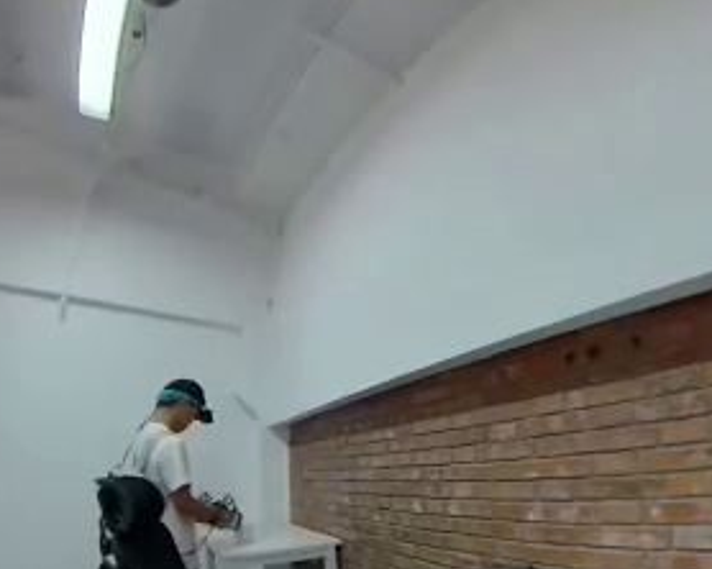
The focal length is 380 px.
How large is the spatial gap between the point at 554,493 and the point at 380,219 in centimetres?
140.5

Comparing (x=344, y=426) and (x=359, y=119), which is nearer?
(x=344, y=426)

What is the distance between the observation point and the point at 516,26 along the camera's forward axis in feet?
4.57

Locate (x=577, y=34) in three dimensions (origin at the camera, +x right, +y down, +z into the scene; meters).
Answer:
(0.609, -0.849, 1.055)

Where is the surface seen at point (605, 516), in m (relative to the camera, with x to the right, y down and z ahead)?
(0.543, 0.536, 0.654)

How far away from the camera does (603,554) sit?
24.52 inches

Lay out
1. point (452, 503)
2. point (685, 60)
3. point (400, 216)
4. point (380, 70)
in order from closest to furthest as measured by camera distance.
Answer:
point (685, 60) < point (452, 503) < point (400, 216) < point (380, 70)

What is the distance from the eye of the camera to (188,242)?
3.28m

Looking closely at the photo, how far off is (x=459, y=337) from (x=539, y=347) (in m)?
0.24

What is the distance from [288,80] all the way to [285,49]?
21.1 cm

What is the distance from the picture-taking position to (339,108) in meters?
2.57

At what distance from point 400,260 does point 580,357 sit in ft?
2.81

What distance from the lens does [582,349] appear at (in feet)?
2.85

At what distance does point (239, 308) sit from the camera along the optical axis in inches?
129.19

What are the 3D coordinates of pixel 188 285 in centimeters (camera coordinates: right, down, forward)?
(-127.3, -2.0, 316.5)

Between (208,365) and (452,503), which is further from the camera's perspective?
(208,365)

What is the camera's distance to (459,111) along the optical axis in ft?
5.03

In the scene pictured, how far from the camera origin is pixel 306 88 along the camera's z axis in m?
2.48

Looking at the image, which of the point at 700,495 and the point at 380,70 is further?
the point at 380,70

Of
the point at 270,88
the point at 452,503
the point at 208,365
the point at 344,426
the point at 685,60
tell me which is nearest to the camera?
the point at 685,60

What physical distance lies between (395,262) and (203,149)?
7.020 feet

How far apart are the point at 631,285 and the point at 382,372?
1.00 metres

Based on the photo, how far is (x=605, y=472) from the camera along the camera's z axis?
69.5 cm
